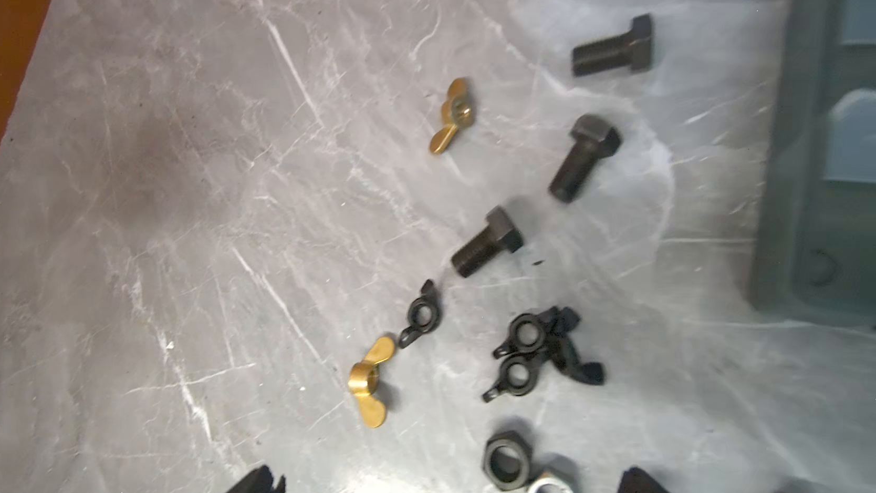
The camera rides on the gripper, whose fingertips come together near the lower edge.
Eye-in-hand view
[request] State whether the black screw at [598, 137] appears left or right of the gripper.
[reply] Pretty sure it's right.
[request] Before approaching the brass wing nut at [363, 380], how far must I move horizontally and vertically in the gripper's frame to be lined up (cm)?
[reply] Move 4.6 cm left and 5.3 cm down.
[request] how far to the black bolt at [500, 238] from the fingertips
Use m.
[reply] About 0.122 m from the black bolt at [500, 238].
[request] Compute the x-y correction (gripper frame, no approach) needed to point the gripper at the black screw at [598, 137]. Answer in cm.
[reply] Go 8.0 cm right and 7.0 cm up.
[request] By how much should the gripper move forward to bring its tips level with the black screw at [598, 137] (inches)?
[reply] Around 5.1 in to go.
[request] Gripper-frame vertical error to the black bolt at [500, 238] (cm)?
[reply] Go 2.4 cm up.
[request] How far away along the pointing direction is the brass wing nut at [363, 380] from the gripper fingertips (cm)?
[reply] Roughly 10.2 cm.
